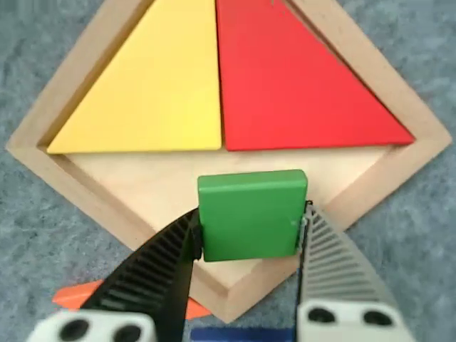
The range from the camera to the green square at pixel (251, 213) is 11.4 cm.
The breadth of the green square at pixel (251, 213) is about 3.7 cm.
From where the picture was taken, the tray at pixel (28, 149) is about 12.6 cm away.
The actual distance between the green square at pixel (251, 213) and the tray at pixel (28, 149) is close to 9.0 cm.
